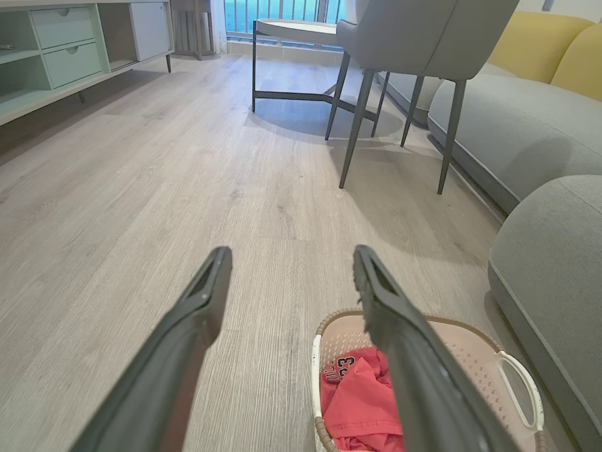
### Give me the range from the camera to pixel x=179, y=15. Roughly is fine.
The estimated depth of pixel x=179, y=15 from the camera is 112 inches.

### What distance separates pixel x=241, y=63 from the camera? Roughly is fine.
The distance from the camera to pixel x=241, y=63 is 119 inches.

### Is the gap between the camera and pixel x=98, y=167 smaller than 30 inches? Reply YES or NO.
NO

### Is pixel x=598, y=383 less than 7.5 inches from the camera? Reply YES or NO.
NO

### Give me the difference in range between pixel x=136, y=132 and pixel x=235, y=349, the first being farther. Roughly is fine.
The extra depth of pixel x=136, y=132 over pixel x=235, y=349 is 33 inches.

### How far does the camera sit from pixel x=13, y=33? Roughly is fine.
The camera sees pixel x=13, y=33 at a depth of 44 inches.

